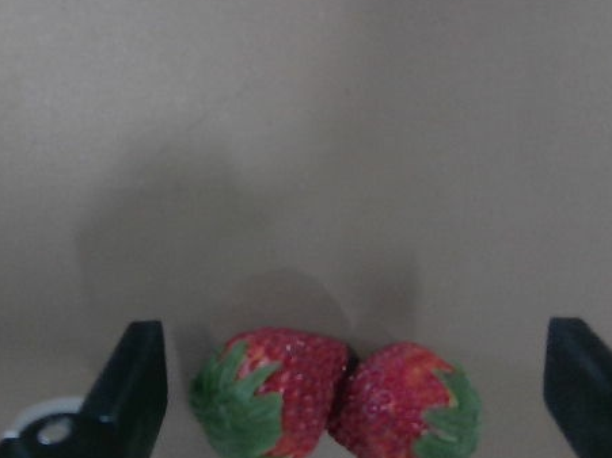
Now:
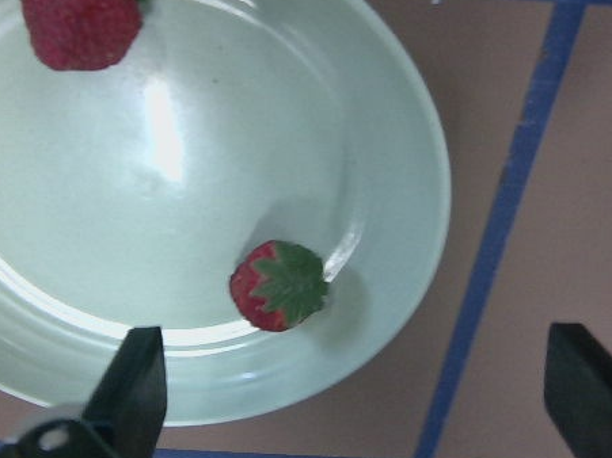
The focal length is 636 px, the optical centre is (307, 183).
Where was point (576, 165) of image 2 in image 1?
out of view
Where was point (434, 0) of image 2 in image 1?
out of view
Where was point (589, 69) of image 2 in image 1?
out of view
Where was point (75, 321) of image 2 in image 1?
out of view
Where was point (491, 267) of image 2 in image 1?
out of view
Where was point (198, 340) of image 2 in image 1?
out of view
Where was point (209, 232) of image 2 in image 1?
out of view
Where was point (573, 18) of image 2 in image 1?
out of view
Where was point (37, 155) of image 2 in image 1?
out of view
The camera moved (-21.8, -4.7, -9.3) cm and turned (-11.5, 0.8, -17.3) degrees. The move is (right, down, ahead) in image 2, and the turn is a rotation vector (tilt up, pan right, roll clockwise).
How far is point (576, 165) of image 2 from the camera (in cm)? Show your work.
Match in image 1: out of view, so can't triangulate
Estimated depth ≈ 21.8 cm
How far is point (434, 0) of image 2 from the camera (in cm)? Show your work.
Match in image 1: out of view, so can't triangulate
Estimated depth ≈ 18.8 cm
